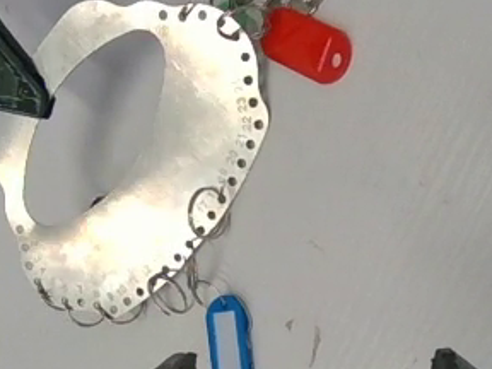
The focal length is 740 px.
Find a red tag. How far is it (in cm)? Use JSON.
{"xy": [306, 43], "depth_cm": 30.1}
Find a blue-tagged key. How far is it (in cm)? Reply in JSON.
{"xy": [231, 357], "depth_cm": 33.4}
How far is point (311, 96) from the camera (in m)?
0.305
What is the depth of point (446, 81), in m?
0.265
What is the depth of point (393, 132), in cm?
27.9
